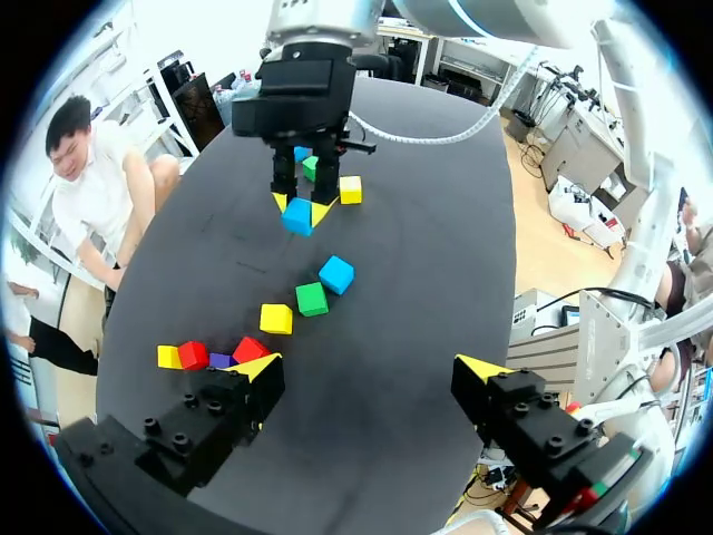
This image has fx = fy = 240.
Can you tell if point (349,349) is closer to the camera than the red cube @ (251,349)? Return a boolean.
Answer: False
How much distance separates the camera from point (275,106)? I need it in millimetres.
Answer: About 114 millimetres
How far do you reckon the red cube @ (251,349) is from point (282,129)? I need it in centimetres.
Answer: About 21.9 centimetres
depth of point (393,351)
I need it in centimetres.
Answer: About 26.4 centimetres
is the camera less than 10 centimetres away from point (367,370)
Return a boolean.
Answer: False
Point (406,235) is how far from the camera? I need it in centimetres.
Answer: About 32.4 centimetres
